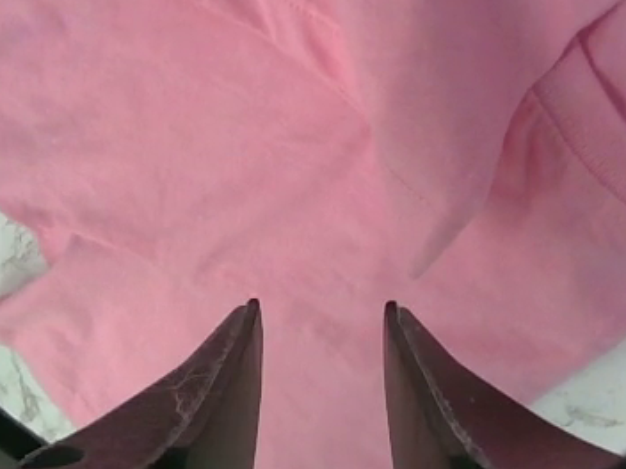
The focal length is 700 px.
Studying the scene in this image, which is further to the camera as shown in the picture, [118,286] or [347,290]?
[118,286]

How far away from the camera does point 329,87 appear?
22.4 centimetres

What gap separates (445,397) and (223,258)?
18.8 cm

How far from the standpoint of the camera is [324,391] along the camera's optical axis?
0.276 meters

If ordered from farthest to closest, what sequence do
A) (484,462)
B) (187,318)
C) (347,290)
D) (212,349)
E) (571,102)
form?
(187,318), (347,290), (571,102), (212,349), (484,462)

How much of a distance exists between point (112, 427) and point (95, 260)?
0.768 ft

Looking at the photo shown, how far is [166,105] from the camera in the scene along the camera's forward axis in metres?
0.259

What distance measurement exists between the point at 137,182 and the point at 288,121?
7.7cm

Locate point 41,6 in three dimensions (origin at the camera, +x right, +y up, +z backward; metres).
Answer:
(-0.105, 0.089, -0.270)

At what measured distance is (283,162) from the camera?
0.799 feet

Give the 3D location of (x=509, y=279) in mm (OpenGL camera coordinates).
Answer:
(63, -14, -220)

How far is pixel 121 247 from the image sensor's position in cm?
29.8

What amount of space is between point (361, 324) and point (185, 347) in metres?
0.091

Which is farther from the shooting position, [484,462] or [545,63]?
[545,63]

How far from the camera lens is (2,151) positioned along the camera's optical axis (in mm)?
307

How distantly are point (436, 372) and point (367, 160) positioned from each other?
0.131 metres

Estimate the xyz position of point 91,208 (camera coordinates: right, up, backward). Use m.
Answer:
(-0.094, 0.011, -0.296)

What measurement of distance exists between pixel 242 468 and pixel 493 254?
0.129 meters

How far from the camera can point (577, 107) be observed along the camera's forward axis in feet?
0.617

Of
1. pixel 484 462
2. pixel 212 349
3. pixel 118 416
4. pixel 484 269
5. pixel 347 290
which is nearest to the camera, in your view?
pixel 484 462

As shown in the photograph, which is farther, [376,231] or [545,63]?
[376,231]

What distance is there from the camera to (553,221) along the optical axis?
0.673ft

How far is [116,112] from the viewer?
0.271 m
